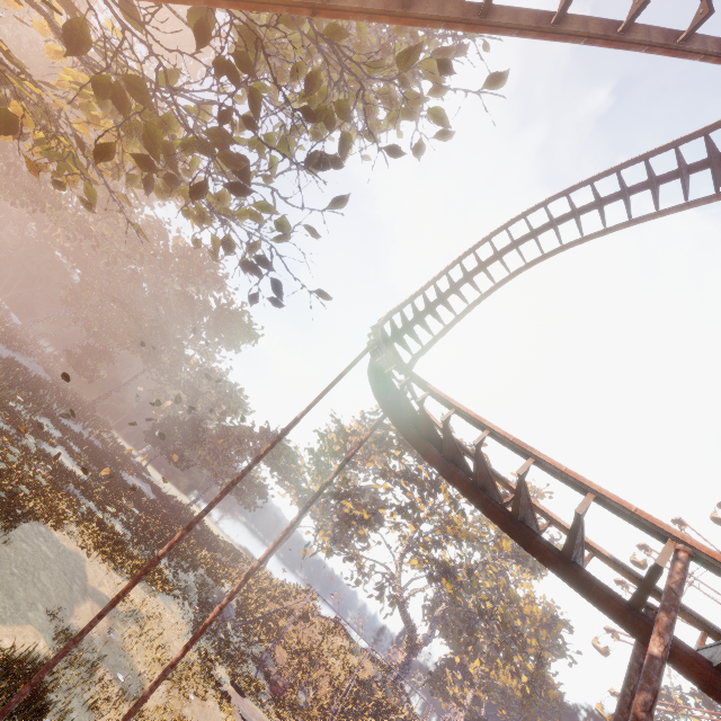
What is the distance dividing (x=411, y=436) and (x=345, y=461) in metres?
3.09

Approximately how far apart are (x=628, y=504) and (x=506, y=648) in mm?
49572

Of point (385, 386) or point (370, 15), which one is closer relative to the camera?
point (370, 15)

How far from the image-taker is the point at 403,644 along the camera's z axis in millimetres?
41375

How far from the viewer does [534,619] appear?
6050 cm

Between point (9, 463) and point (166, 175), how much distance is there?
1680cm

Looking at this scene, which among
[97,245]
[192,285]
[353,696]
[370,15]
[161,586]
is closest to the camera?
[370,15]

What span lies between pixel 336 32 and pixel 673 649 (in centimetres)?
907

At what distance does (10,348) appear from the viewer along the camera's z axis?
4419 centimetres

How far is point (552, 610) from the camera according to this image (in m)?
59.4

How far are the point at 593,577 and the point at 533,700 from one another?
174 feet

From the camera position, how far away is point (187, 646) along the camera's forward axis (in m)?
8.34

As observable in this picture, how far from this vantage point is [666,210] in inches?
507

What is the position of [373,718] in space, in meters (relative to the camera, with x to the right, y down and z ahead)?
(1.10, 30.26, 30.50)

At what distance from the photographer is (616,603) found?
16.1 feet

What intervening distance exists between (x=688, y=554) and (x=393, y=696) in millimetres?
43936

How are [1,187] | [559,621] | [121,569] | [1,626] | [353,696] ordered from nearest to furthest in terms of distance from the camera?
[1,626] < [121,569] < [353,696] < [1,187] < [559,621]

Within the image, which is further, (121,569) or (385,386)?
(121,569)

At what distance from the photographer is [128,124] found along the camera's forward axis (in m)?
7.89

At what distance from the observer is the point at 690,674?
170 inches

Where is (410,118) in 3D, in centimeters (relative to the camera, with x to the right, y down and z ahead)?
(136, -658, 981)

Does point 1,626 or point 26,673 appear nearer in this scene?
point 26,673

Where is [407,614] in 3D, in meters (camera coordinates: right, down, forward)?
(5.03, 27.33, 38.78)
